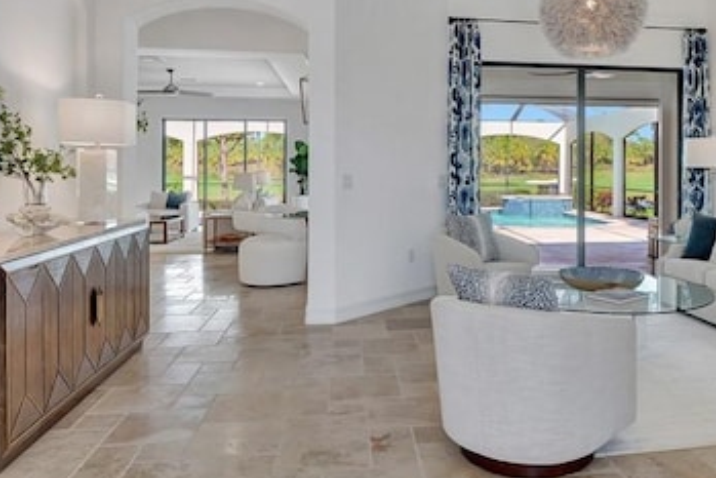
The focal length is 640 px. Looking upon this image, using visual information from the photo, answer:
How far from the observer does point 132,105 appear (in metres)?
4.75

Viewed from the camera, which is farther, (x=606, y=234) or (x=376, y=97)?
(x=606, y=234)

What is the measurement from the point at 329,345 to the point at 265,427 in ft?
4.71

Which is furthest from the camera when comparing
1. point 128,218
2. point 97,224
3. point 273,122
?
point 273,122

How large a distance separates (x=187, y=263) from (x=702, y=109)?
22.4ft

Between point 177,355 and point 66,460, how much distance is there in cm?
155

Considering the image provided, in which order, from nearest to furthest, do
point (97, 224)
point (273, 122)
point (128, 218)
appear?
1. point (97, 224)
2. point (128, 218)
3. point (273, 122)

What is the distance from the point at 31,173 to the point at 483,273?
268 centimetres

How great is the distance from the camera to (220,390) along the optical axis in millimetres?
4002

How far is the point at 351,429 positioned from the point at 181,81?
10929 mm

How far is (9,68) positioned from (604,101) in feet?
18.5

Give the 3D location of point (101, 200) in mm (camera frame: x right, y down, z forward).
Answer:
(-1768, -301, 4863)

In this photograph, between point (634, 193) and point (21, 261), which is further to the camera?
point (634, 193)

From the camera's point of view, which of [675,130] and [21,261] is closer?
[21,261]

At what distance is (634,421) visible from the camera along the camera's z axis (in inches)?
122

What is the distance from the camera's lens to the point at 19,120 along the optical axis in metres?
3.90

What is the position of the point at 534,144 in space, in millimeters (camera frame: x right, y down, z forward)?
(2028, -1081, 7025)

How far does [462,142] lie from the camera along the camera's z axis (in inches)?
251

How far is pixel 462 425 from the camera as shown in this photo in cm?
282

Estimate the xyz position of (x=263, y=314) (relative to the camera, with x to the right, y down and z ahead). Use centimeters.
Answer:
(-78, 64, 588)

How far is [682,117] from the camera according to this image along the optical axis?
21.8 ft

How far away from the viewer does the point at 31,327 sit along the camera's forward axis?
10.8 ft

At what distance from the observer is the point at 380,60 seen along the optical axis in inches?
224
